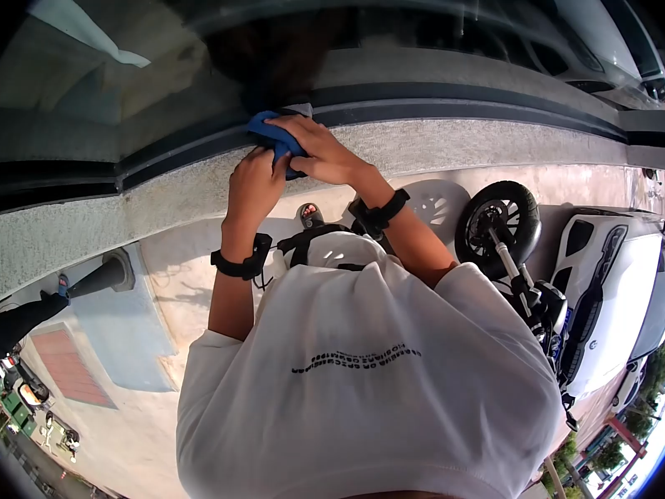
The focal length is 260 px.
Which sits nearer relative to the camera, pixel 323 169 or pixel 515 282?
pixel 323 169

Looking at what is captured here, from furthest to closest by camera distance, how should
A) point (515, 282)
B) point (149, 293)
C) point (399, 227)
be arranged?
point (149, 293) > point (515, 282) > point (399, 227)

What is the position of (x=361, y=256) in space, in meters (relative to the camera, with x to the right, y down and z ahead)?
(0.051, 0.012, 0.441)

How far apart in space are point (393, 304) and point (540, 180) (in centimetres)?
191.6

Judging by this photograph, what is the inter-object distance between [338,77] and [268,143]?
0.690 feet

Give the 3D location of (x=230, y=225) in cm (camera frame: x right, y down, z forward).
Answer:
(-14.4, -3.4, 34.3)

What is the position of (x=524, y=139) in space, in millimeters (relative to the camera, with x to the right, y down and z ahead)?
(489, -282, 470)

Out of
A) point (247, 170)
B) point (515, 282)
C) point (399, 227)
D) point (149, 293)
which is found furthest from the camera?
point (149, 293)

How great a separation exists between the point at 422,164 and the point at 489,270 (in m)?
0.84

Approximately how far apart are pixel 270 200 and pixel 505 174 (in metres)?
1.60

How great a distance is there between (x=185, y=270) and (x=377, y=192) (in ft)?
4.79

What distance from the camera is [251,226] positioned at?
0.34 m

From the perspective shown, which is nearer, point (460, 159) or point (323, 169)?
point (323, 169)

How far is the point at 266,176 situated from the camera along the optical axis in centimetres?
33.7

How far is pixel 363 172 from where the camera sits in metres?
0.37

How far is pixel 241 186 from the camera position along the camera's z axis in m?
0.33

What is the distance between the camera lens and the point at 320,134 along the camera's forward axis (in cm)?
35.7

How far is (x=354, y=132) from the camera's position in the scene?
0.45 metres

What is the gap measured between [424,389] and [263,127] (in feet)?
1.31

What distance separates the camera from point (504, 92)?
16.01 inches

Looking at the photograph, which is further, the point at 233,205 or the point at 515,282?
the point at 515,282

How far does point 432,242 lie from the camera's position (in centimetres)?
37.0

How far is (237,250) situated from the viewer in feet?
1.11
